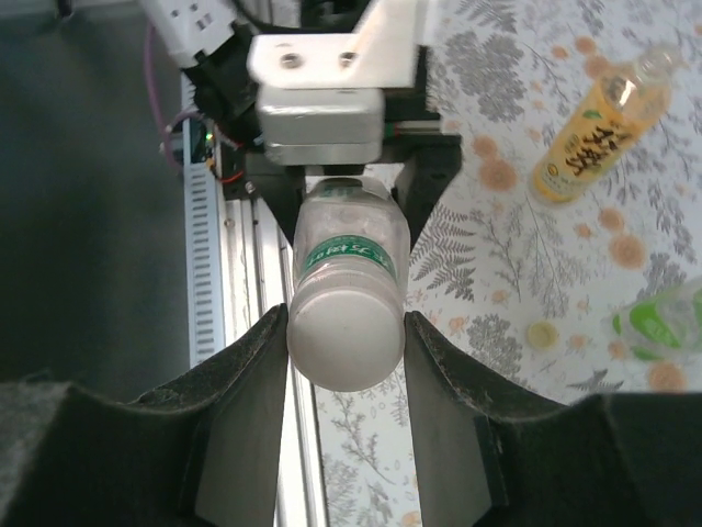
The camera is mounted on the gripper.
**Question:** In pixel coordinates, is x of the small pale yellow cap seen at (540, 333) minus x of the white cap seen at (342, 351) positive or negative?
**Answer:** positive

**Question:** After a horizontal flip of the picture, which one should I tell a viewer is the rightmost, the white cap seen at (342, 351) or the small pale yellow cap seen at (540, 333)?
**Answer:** the white cap

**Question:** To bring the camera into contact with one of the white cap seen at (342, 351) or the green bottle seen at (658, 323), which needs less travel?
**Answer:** the white cap

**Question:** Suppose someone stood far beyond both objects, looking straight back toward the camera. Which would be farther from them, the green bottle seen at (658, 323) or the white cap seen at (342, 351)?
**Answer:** the white cap

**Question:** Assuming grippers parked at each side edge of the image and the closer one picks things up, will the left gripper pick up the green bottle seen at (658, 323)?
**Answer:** no

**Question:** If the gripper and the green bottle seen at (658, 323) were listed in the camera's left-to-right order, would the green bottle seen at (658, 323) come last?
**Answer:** yes

